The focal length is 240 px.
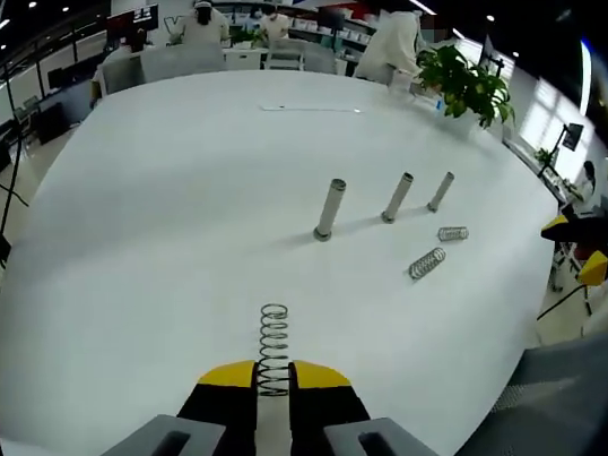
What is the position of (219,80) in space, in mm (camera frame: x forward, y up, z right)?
(662, 506, -264)

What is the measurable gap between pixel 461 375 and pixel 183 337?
22.4 cm

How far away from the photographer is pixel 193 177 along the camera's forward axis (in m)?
0.25

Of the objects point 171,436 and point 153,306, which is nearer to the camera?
point 171,436

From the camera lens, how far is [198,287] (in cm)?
16.1

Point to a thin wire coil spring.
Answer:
(274, 345)

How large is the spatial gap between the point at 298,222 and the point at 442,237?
0.17 metres

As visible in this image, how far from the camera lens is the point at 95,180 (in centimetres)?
23.1

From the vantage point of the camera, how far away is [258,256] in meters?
0.19

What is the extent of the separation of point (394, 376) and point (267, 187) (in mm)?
218

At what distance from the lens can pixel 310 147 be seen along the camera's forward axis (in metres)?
0.34

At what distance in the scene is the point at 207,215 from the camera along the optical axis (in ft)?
0.70

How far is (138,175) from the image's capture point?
245 mm

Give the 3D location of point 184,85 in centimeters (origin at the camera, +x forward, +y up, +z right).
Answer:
(61.2, 48.2, -36.9)

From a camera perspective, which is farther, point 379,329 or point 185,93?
point 185,93

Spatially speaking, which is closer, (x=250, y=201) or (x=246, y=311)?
(x=246, y=311)

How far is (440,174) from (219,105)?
46.3 cm

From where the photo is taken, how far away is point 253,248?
0.20 m
